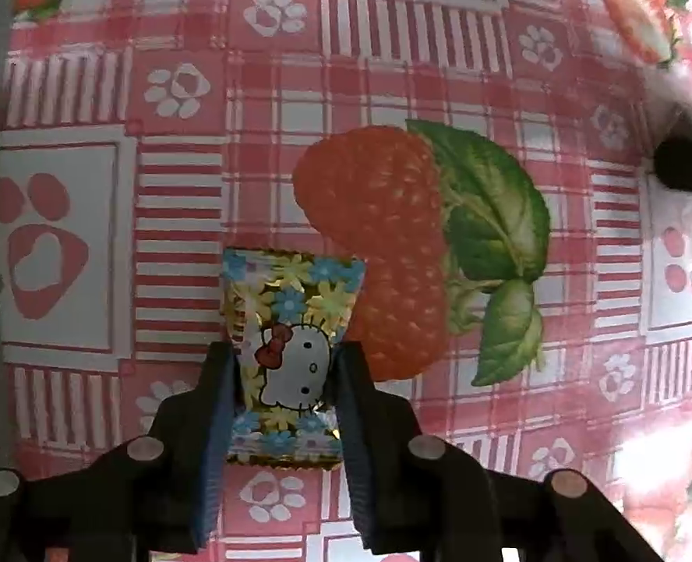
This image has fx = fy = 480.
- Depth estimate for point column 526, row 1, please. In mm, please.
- Maybe 152 mm.
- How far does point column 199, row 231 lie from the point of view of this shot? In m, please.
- The depth is 0.129 m.
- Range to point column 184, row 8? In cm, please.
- The depth is 12.7 cm.
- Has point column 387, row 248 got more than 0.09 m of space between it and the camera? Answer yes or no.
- yes
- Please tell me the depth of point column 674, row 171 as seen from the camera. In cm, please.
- Approximately 15.3 cm.
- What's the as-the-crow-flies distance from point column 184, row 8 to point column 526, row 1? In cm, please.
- About 12.6 cm.
